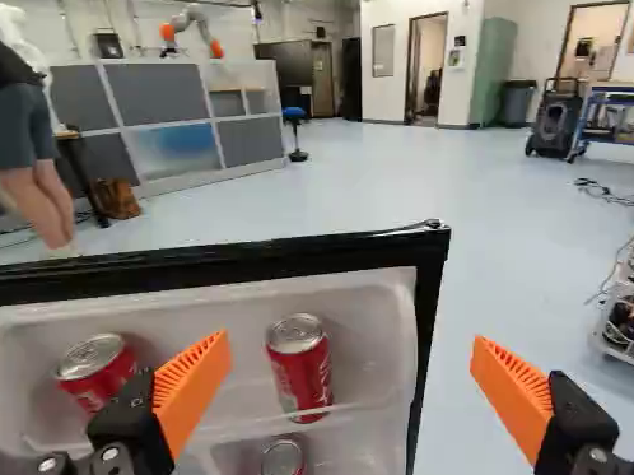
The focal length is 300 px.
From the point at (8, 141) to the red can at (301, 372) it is 209 centimeters.
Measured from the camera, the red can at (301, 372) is 28 centimeters away.
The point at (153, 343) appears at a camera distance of 30 centimeters.
